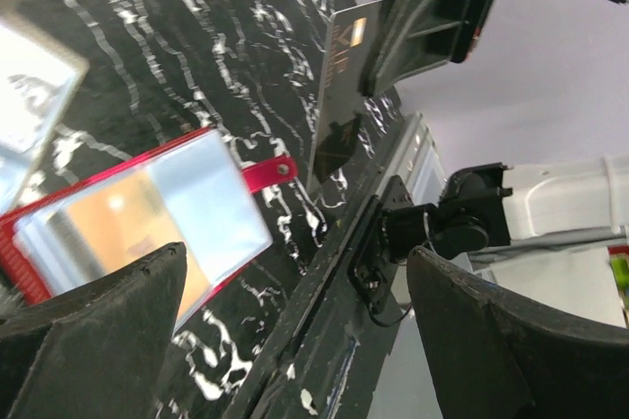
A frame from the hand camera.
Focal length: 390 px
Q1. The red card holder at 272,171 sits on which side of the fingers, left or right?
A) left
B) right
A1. A

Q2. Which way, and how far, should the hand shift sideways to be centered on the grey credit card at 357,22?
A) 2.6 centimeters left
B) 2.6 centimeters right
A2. B

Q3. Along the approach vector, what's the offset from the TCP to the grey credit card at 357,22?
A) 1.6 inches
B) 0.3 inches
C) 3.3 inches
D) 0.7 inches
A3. C

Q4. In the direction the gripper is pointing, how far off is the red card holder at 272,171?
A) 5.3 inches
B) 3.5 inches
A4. A

